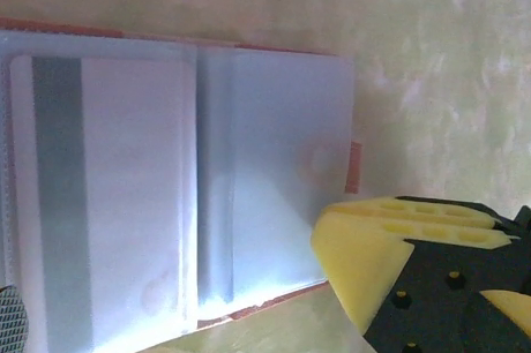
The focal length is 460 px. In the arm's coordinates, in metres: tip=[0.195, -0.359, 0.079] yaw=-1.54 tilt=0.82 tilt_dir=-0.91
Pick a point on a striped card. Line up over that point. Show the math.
Striped card: pixel (99, 201)
Going straight down, the gripper lands at: (129, 233)
Offset right in the image ~ -0.009 m
Offset up in the image ~ 0.011 m
Image right, in the arm's axes = (cos(yaw), sin(yaw)) = (cos(-1.54), sin(-1.54)) = (0.031, -1.000)
Image up, in the arm's axes = (-sin(yaw), cos(yaw)) = (1.000, 0.031)
Move = offset right * image right + offset up * image up = -0.009 * (0.031, -1.000) + 0.011 * (1.000, 0.031) = (0.011, 0.009) m
Goal = tip + move = (0.195, -0.359) + (0.011, 0.009) = (0.206, -0.350) m
Length of the move = sqrt(0.011**2 + 0.009**2) = 0.014 m
Lined up before moving (within 0.02 m)? 0.014 < 0.02, so yes
